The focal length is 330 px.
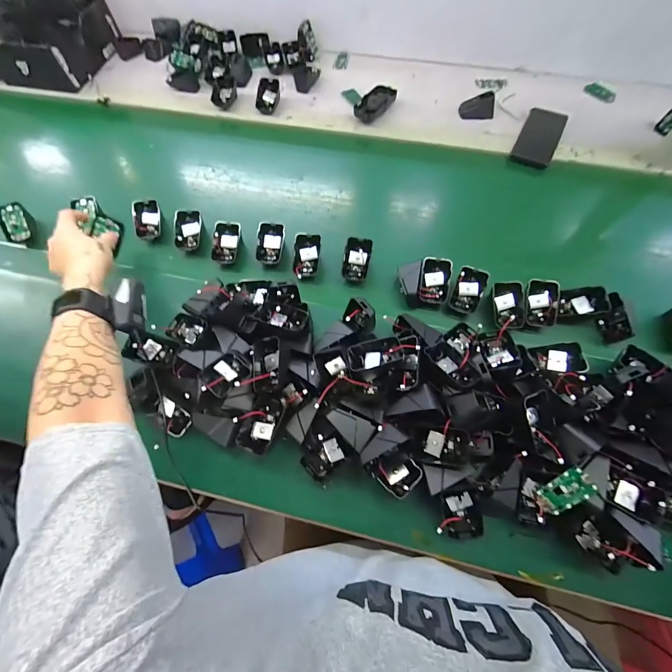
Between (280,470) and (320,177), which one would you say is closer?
(280,470)

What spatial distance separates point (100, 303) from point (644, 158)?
963 mm

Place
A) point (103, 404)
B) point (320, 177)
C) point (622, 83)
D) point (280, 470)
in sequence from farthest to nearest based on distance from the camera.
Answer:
point (320, 177), point (622, 83), point (280, 470), point (103, 404)

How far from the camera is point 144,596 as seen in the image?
0.184 m

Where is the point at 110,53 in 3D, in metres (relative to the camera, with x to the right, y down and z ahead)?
(-0.568, -0.712, 0.821)

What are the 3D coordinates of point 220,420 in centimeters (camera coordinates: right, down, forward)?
(-14.8, 10.8, 41.8)

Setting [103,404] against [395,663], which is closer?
[395,663]

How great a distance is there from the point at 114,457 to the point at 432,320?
0.418 metres

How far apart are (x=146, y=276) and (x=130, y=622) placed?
578 millimetres

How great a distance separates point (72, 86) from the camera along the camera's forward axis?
2.478 ft

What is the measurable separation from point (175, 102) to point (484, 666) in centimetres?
101.1

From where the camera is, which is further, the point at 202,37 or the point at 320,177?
the point at 320,177

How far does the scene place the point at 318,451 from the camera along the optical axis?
1.394 feet

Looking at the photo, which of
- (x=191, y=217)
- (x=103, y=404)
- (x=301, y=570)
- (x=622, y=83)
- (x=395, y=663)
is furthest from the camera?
(x=622, y=83)

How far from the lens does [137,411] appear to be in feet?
1.408

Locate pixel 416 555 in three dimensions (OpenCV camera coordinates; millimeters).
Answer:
(100, 271, 401)

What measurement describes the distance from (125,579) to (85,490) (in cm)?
6.9

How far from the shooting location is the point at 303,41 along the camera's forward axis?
2.522 ft

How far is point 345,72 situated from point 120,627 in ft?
3.293

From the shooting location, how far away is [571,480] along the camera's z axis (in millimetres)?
374

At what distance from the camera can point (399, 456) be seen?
0.405 meters

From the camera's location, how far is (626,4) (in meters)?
0.628

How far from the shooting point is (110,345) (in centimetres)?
36.2
